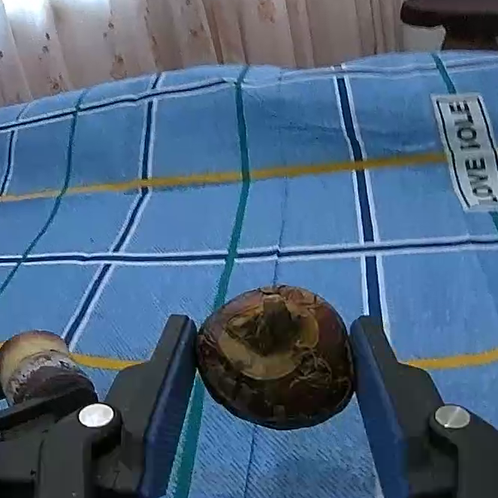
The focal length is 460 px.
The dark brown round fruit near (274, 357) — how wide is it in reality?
~3.8 centimetres.
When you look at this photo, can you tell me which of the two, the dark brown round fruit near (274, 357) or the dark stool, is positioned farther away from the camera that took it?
The dark stool.
